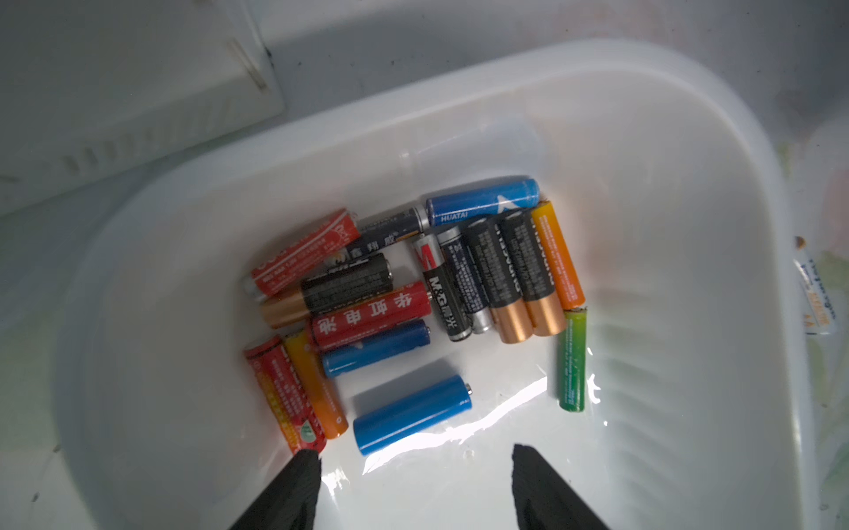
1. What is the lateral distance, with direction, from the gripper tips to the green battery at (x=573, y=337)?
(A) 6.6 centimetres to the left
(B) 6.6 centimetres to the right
B
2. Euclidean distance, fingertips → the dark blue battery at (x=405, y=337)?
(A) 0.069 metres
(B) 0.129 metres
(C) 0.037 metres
C
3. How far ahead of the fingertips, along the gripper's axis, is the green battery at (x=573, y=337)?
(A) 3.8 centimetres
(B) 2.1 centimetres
A
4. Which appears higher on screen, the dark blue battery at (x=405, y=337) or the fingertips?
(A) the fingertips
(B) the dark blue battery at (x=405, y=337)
B
